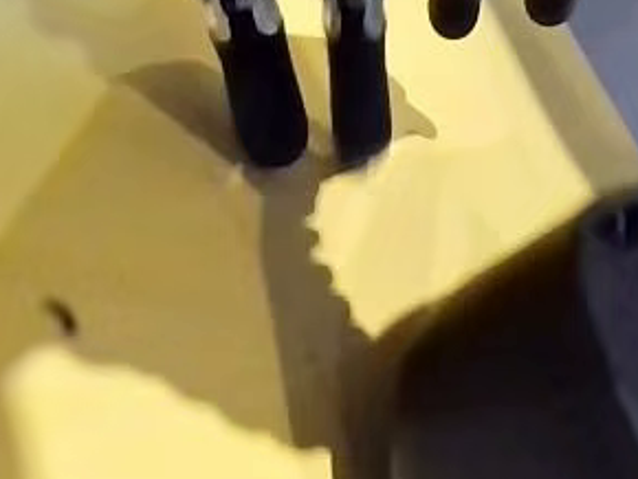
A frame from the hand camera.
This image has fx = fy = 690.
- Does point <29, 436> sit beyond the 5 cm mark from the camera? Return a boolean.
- true
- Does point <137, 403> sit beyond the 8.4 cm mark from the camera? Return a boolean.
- true
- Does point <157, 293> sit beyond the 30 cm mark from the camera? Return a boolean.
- false
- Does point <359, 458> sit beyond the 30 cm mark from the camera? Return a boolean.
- false
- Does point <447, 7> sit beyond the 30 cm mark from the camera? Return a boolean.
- false
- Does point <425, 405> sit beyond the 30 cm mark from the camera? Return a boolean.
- false
